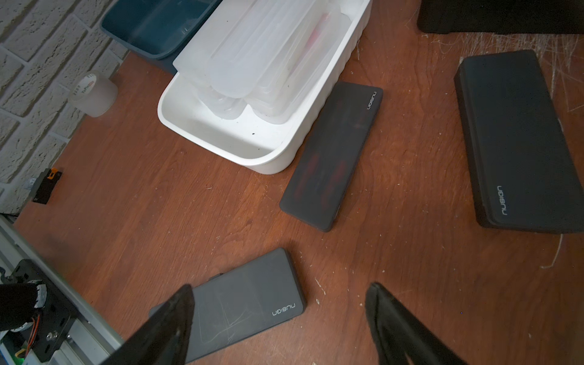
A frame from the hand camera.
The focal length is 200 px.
<question>Distance of the white rectangular plastic bin seen at column 260, row 145 from the lens? Give it in inches.</question>
<answer>12.8 inches.</answer>
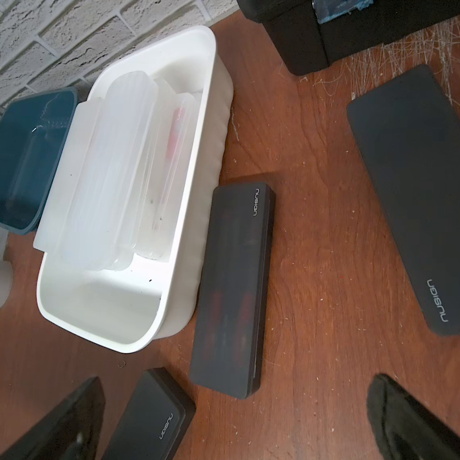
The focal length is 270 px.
<question>Distance of the white rectangular plastic bin seen at column 132, row 306 from the lens? Give it in inches.</question>
<answer>14.2 inches.</answer>
